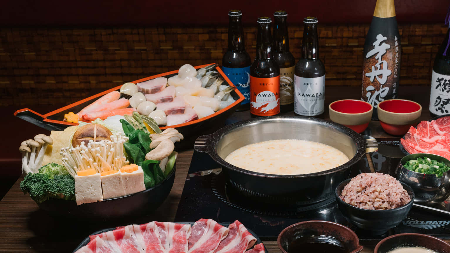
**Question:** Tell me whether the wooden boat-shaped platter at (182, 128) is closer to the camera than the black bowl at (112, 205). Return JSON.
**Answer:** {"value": false}

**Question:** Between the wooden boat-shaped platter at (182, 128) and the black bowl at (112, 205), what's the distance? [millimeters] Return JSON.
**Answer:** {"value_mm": 313}

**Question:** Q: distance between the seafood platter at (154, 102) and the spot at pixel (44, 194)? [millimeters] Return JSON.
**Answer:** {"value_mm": 418}

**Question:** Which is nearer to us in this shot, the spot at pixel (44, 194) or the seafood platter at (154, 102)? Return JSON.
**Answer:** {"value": "spot at pixel (44, 194)"}

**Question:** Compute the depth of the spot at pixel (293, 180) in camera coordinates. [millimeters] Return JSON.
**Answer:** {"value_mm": 1015}

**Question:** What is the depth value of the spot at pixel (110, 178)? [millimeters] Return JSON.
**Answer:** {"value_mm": 963}

